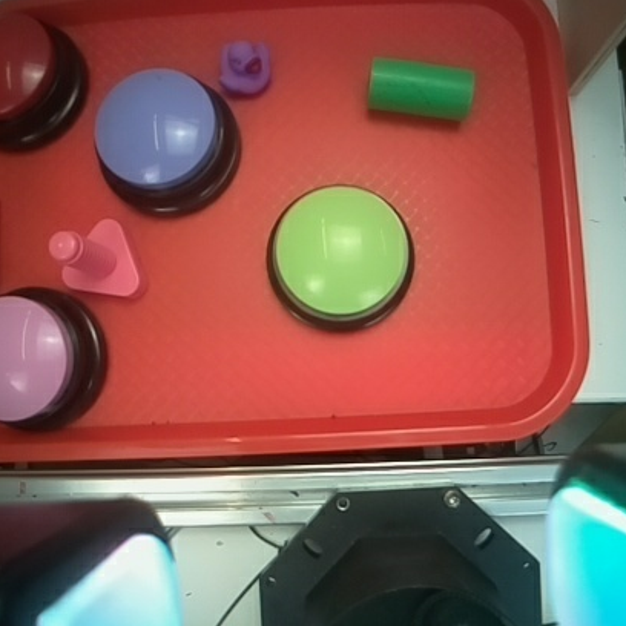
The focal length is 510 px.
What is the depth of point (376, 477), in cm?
28.3
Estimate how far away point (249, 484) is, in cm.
28.6
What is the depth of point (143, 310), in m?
0.297
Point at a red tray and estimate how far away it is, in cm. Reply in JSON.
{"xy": [356, 405], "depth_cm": 29.7}
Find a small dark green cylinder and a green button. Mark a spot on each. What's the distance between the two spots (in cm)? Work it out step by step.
Small dark green cylinder: pixel (419, 89), depth ≈ 28.8 cm
Green button: pixel (338, 253), depth ≈ 27.6 cm
Difference in the image plane ≈ 10.9 cm
Depth difference = 28.8 - 27.6 = 1.2 cm
Straight-line distance = √(difference in the image plane² + depth difference²) = √(10.9² + 1.2²) = 11.0 cm
